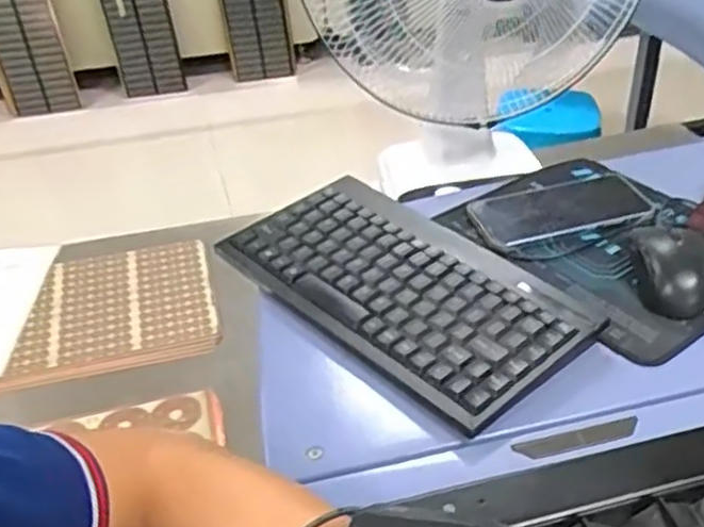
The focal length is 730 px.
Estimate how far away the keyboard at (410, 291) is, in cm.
56.8
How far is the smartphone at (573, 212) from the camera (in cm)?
67.1
